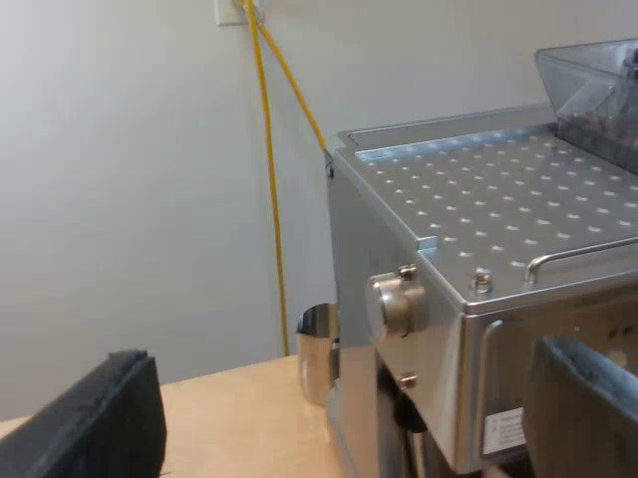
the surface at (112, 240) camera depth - 109 centimetres
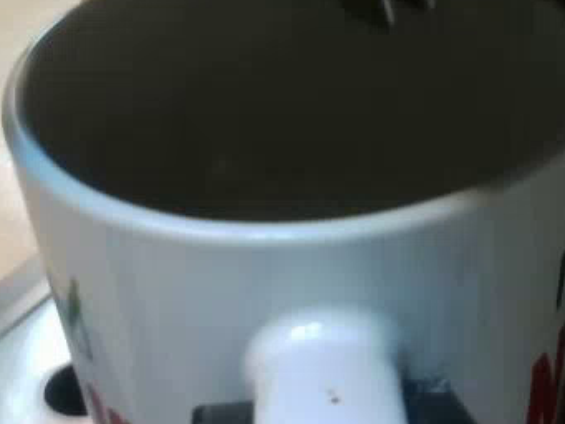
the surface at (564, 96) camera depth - 14 centimetres
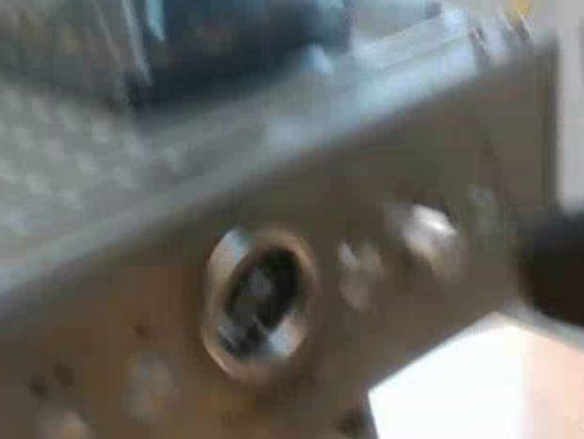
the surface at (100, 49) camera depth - 37 centimetres
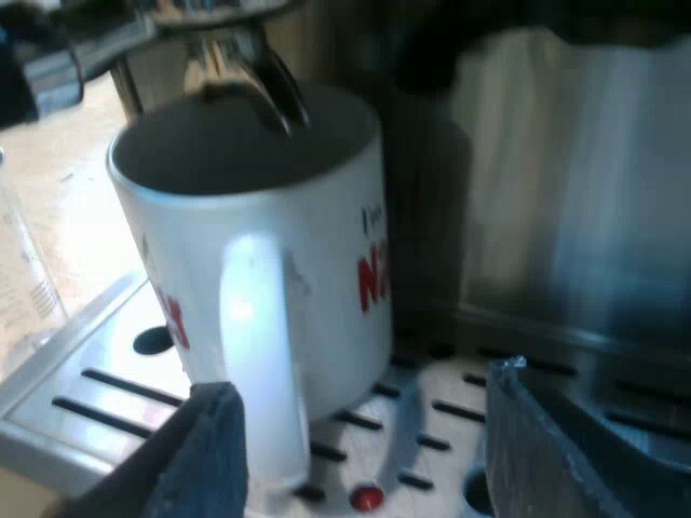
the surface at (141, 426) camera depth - 24 centimetres
